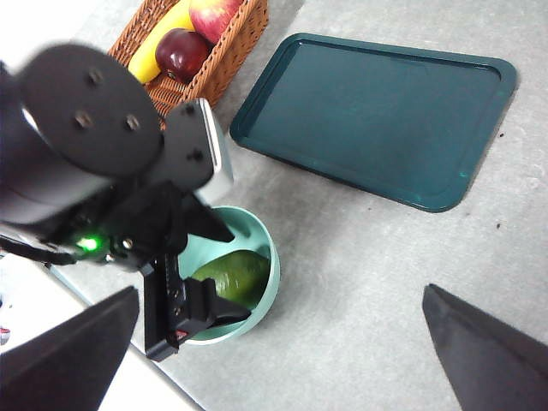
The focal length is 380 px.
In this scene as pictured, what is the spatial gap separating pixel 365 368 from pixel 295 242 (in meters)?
0.12

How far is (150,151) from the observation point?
17.9 cm

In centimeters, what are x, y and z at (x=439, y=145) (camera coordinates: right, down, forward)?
(14.4, -5.4, 35.1)

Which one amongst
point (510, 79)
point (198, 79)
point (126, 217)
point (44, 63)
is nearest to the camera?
point (44, 63)

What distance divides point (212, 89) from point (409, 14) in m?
0.24

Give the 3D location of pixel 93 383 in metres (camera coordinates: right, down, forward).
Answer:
(-0.047, 0.045, 0.098)

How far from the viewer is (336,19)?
18.61 inches

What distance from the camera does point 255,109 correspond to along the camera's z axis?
1.509 ft

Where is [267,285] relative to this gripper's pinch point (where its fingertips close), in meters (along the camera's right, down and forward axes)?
(-0.011, 0.035, 0.183)

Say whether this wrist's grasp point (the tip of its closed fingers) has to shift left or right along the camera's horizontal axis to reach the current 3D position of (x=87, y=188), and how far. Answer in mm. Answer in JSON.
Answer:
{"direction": "left", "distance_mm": 82}

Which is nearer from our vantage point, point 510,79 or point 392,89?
point 510,79

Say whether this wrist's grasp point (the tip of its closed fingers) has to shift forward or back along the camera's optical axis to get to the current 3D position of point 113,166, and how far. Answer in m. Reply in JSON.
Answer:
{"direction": "forward", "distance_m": 0.038}

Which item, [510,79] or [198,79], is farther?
[198,79]

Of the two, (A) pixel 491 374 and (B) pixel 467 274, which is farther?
(B) pixel 467 274

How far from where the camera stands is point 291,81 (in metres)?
0.46

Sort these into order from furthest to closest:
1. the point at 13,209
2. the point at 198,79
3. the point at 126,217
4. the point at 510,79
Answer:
1. the point at 198,79
2. the point at 510,79
3. the point at 126,217
4. the point at 13,209

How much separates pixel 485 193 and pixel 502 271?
6.6 centimetres

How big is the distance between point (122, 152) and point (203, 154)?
2.43 inches

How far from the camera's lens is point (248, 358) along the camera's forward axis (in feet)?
1.12

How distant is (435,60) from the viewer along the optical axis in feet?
1.27

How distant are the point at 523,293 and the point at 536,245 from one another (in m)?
0.04

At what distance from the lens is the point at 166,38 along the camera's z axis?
0.47 m

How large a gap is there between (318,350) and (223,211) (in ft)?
0.47

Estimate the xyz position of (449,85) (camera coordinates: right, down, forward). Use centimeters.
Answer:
(16.2, -11.4, 37.1)

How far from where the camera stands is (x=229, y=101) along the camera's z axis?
1.597ft

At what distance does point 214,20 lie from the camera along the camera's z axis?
46.1 cm

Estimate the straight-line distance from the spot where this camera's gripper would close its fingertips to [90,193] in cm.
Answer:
10.2
